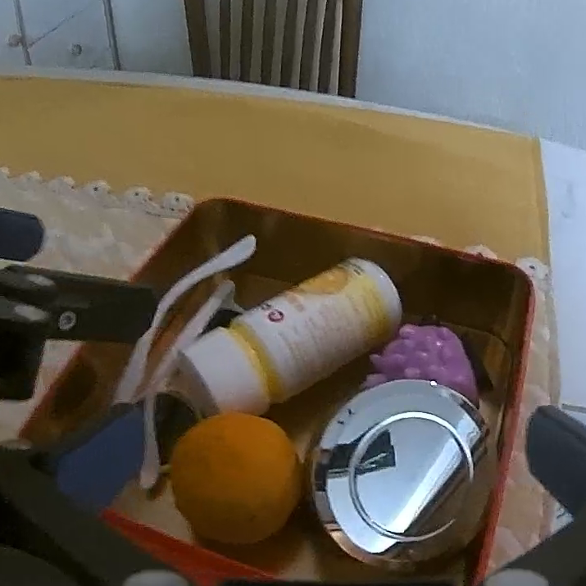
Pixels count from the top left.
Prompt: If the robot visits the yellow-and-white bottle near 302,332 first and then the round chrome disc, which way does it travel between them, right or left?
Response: Right.

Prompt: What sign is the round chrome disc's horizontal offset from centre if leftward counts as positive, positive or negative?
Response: Negative.

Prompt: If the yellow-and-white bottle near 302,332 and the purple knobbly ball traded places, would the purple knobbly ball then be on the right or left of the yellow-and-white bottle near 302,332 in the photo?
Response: Left.

